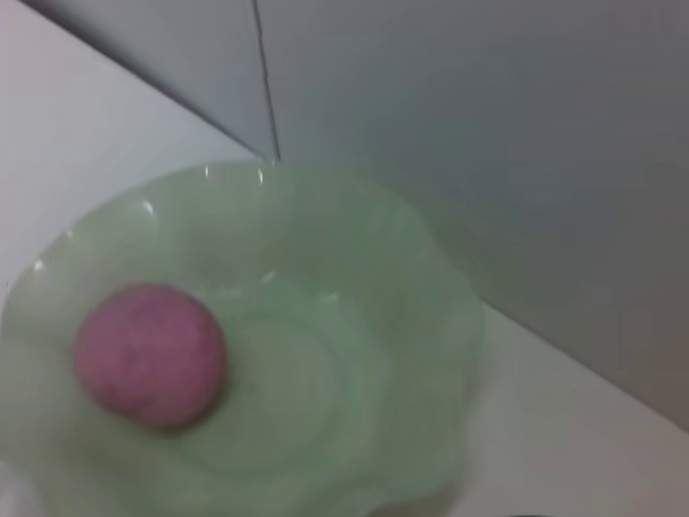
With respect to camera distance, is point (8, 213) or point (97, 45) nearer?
point (8, 213)

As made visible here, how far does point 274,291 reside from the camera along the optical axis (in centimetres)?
42.4

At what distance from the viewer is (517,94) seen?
0.31 m

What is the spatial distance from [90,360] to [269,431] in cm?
8.9

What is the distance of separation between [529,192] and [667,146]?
73 millimetres

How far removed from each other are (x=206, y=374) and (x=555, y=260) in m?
0.17

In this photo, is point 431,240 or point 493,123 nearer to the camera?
point 493,123

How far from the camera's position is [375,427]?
1.221 feet

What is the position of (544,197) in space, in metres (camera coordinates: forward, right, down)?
(0.334, 0.085, -0.026)

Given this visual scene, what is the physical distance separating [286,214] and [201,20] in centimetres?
13.0

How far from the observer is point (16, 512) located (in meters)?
0.36

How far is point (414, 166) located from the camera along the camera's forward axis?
1.274 ft

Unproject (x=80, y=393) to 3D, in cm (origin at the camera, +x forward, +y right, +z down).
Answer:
(36.4, -12.1, 6.2)

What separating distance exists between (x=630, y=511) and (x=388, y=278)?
0.499 ft

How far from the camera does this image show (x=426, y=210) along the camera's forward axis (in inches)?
15.91

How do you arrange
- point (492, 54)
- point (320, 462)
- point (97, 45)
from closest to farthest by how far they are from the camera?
point (492, 54) < point (320, 462) < point (97, 45)

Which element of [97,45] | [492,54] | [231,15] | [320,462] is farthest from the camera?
[97,45]

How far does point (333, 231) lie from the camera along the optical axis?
41.0 centimetres

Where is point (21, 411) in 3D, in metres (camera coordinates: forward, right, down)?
(0.336, -0.136, 0.065)

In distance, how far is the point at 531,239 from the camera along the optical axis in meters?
0.36

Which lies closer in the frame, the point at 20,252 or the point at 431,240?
the point at 431,240

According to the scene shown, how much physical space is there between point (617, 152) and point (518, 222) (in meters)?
0.07

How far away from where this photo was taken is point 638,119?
0.903 feet
